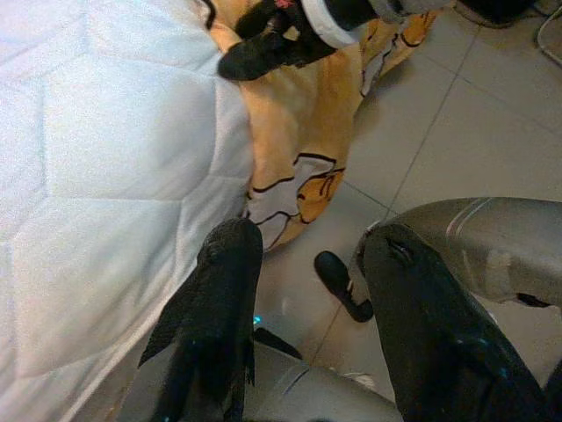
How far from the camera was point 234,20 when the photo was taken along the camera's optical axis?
0.928 feet

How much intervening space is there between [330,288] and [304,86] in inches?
23.11

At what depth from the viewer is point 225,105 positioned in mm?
270

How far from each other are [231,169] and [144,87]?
92 millimetres

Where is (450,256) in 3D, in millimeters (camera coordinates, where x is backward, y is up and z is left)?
(-353, -43, -163)

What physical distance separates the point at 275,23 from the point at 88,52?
0.13 metres

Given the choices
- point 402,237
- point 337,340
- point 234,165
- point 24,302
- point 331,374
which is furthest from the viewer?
point 337,340

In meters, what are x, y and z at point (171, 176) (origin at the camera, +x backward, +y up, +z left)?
(-0.259, 0.026, 0.081)

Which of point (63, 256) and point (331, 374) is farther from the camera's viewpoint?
point (331, 374)

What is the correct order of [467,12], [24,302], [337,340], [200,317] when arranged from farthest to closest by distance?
[467,12]
[337,340]
[24,302]
[200,317]

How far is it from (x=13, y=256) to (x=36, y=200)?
34 mm

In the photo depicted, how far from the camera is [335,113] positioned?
17.09 inches

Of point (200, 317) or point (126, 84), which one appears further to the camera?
point (126, 84)

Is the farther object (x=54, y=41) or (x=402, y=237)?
(x=54, y=41)

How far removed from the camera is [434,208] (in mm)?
389

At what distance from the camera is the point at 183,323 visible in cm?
6.2

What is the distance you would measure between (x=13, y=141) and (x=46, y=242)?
0.06 meters

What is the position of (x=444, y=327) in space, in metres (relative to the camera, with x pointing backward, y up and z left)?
(-0.063, -0.020, -0.028)

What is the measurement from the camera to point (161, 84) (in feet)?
0.82

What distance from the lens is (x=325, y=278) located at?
2.714ft

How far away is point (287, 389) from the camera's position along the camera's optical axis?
257 millimetres

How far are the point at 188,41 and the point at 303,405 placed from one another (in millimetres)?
265

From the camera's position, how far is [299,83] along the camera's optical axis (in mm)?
330
